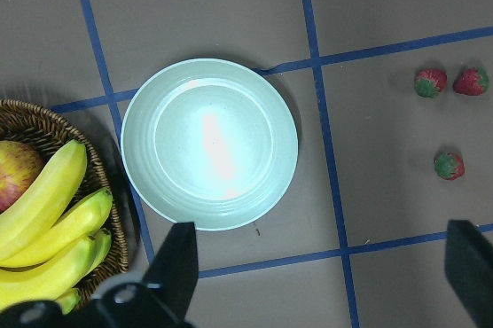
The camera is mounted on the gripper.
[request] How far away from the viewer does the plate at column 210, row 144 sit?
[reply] 47.7 cm
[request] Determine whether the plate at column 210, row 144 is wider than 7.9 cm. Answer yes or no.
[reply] yes
